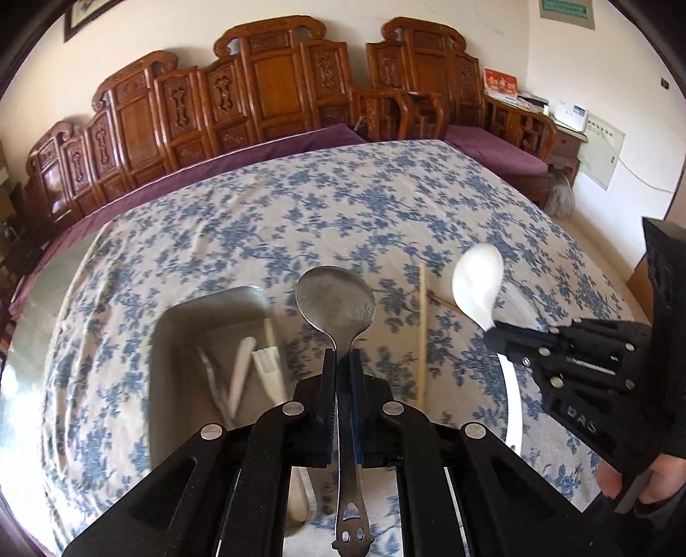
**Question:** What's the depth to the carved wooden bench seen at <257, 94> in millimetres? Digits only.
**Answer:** 899

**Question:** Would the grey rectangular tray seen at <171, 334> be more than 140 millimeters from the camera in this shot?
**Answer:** yes

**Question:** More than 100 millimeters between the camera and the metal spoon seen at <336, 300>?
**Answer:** yes

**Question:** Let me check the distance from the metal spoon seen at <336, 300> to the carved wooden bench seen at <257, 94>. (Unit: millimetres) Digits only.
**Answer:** 1236

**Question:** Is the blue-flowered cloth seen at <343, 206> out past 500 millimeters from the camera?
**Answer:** no

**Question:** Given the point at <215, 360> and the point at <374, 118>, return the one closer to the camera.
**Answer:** point at <215, 360>

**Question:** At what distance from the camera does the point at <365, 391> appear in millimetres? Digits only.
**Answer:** 89

